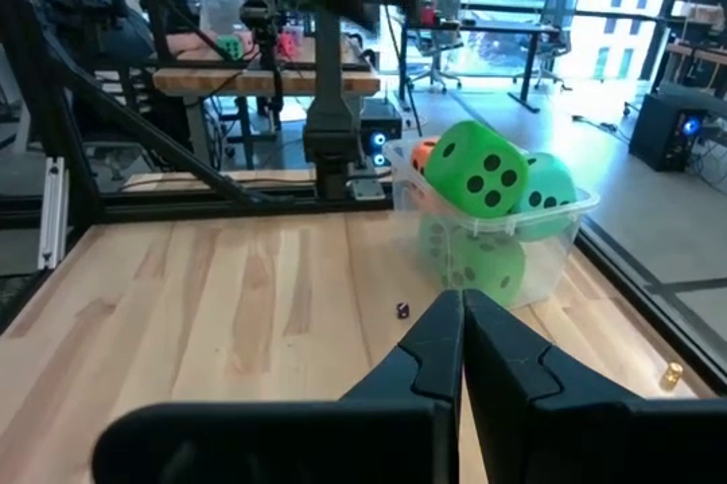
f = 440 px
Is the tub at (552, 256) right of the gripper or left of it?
Right
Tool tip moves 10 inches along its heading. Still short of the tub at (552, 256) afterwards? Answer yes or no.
Yes
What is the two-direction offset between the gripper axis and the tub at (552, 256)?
Right: 5.4 inches; down: 5.8 inches
